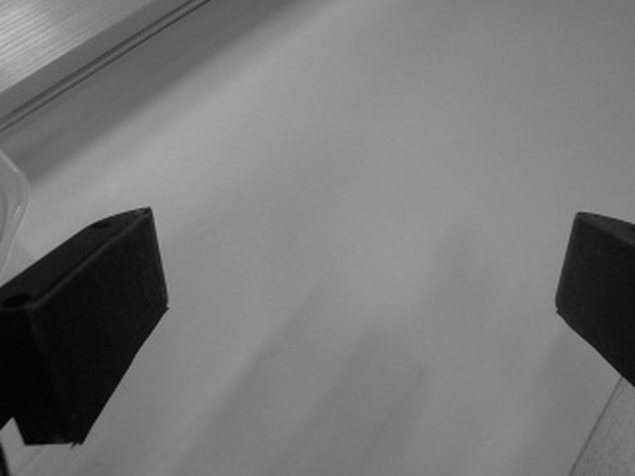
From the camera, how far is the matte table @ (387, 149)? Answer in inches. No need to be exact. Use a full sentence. The distance from the camera to the matte table @ (387, 149) is 7 inches.
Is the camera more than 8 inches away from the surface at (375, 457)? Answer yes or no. No.
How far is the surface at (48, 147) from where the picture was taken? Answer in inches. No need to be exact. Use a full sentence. Looking through the camera, the surface at (48, 147) is about 8 inches away.
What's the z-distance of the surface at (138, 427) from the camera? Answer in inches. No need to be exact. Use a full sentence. In this image, the depth of the surface at (138, 427) is roughly 5 inches.
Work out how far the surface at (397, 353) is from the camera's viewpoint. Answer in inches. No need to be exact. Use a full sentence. Judging by eye, the surface at (397, 353) is 5 inches from the camera.
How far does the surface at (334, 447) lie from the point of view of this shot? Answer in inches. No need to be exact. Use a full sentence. Relative to the camera, the surface at (334, 447) sits at a depth of 5 inches.
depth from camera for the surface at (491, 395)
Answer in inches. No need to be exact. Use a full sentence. From the lens, the surface at (491, 395) is about 5 inches away.
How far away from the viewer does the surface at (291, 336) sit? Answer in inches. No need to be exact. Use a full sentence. Relative to the camera, the surface at (291, 336) sits at a depth of 5 inches.
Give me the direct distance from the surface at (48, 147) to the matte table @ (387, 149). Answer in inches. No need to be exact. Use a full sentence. The distance from the surface at (48, 147) to the matte table @ (387, 149) is 6 inches.
